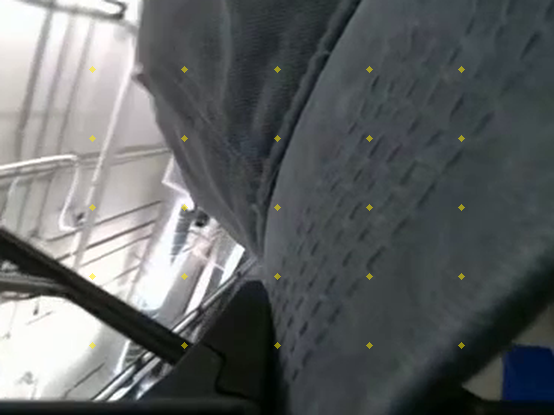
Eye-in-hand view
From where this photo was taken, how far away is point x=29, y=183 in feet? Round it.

About 9 feet.

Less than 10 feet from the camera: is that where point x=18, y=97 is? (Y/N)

Y

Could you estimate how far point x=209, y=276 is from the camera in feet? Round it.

18 feet or so.

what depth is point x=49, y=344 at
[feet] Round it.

Point x=49, y=344 sits about 11 feet away.

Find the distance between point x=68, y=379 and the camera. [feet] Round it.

Looks like 13 feet.

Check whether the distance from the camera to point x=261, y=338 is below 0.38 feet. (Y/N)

Y

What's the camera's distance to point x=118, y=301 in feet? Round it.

2 feet from the camera.

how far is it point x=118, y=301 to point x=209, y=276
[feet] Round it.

It's about 16 feet.

